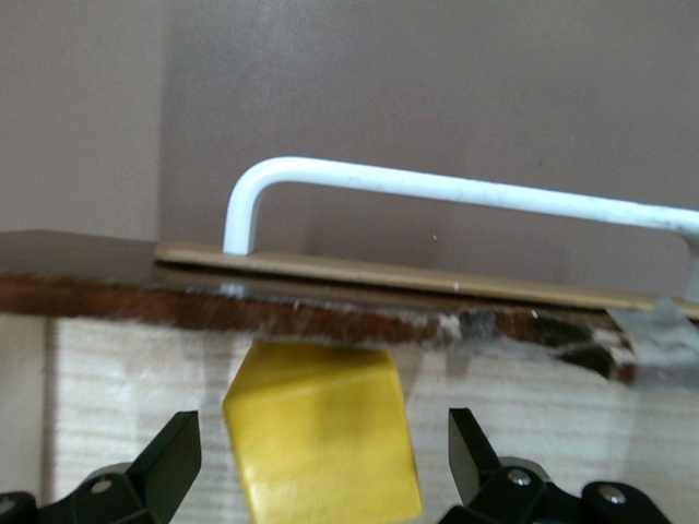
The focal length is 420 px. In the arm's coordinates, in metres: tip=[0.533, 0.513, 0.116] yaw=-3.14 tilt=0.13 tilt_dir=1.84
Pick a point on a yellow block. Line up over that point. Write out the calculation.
Yellow block: at (317, 419)
Going straight down, the gripper lands at: (324, 417)
Gap right in the image: about 0.000 m
Gap up in the image: about 0.029 m
Image right, in the arm's axes = (cos(yaw), sin(yaw)) = (cos(-3.14), sin(-3.14)) = (-1.000, -0.002)
Image up, in the arm's axes = (-sin(yaw), cos(yaw)) = (0.002, -1.000)
Move = gap right * image right + gap up * image up = 0.000 * (-1.000, -0.002) + 0.029 * (0.002, -1.000) = (0.000, -0.029) m
Target = tip + move = (0.533, 0.513) + (0.000, -0.029) = (0.533, 0.484) m
Distance to move = sqrt(0.000^2 + (-0.029)^2) = 0.029 m
Lined up already (within 0.02 m)? 0.029 >= 0.02, so no
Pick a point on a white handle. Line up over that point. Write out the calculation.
White handle: at (295, 169)
Going straight down, the gripper lands at: (324, 417)
Gap right in the image: about -0.005 m
Gap up in the image: about 0.094 m
Image right, in the arm's axes = (cos(yaw), sin(yaw)) = (cos(-3.14), sin(-3.14)) = (-1.000, -0.002)
Image up, in the arm's axes = (-sin(yaw), cos(yaw)) = (0.002, -1.000)
Move = gap right * image right + gap up * image up = -0.005 * (-1.000, -0.002) + 0.094 * (0.002, -1.000) = (0.005, -0.094) m
Target = tip + move = (0.533, 0.513) + (0.005, -0.094) = (0.538, 0.419) m
Distance to move = sqrt(0.005^2 + (-0.094)^2) = 0.094 m
Lined up already (within 0.02 m)? 0.094 >= 0.02, so no
